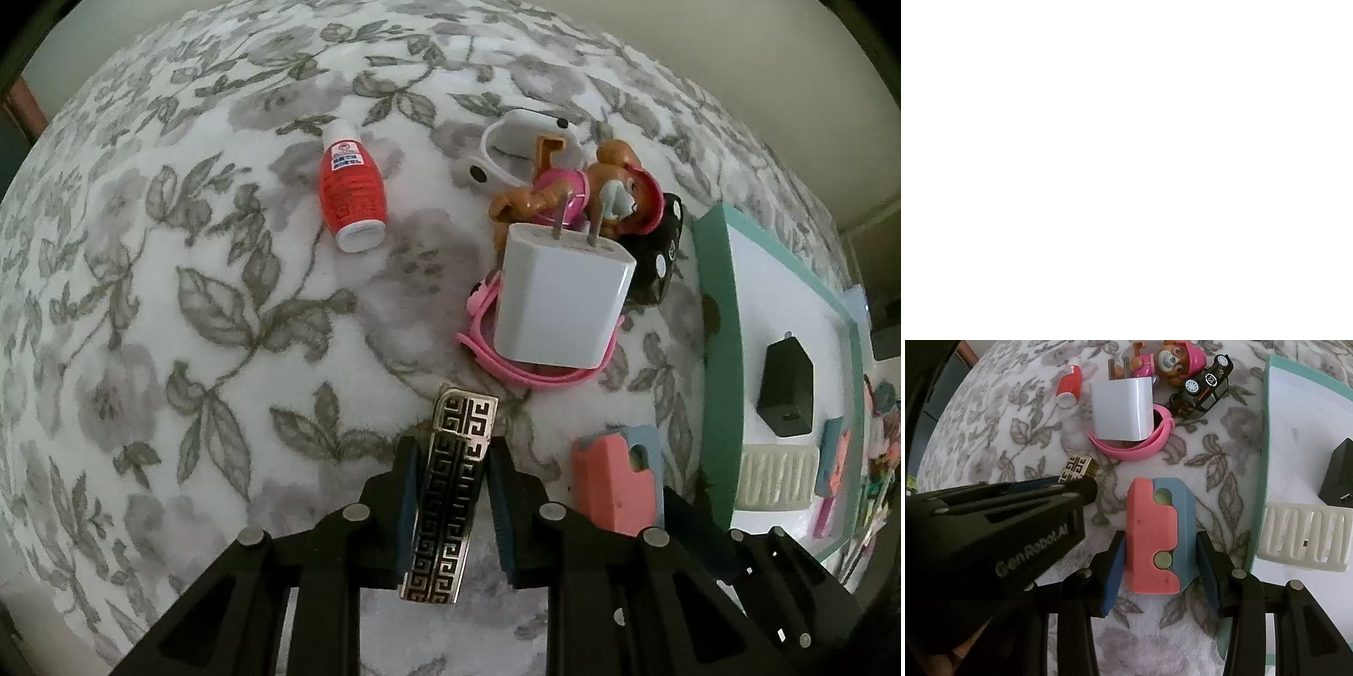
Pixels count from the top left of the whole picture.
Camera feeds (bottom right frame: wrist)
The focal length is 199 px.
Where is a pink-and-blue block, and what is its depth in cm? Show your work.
Pixel: (1155, 533)
Opposite edges: (1125, 536), (1196, 536)
Size in the image = 1196 − 1125 = 71 px
Actual size ≈ 4.0 cm
Distance from the camera = focal length × actual size / size in the image = 199 × 4.0 / 71 = 11.2 cm
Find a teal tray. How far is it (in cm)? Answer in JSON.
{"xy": [1268, 410], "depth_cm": 11.0}
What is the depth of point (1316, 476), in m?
0.119
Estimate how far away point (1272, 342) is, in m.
0.168
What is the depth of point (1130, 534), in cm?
10.9
